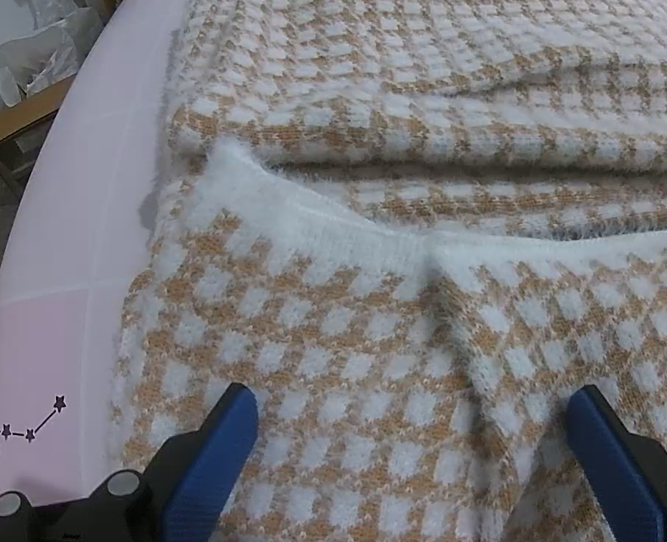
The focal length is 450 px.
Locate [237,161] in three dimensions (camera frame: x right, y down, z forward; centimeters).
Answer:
(-2.7, -3.0, 12.2)

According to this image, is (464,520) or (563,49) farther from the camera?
(563,49)

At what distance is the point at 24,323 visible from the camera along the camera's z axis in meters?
0.153

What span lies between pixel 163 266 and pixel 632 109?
17.3cm

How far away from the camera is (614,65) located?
140mm

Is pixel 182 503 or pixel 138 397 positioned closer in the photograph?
pixel 182 503

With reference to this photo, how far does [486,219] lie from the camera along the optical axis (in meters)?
0.130

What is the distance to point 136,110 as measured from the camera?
208mm

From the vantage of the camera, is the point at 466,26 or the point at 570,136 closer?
the point at 570,136

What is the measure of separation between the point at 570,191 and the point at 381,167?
62 millimetres

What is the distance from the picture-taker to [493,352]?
0.103 metres

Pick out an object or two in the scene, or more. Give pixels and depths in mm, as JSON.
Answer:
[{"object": "bed", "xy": [61, 254], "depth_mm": 168}, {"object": "sweater", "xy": [481, 195], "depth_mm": 132}]

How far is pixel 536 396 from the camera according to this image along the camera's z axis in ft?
0.322

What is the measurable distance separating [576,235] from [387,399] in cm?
7.9

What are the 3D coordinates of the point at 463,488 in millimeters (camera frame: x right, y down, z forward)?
(29, 51, 93)

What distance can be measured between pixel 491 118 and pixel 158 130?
0.486ft

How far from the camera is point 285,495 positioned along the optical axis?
9.6 centimetres

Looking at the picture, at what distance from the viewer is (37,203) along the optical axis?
0.613 feet
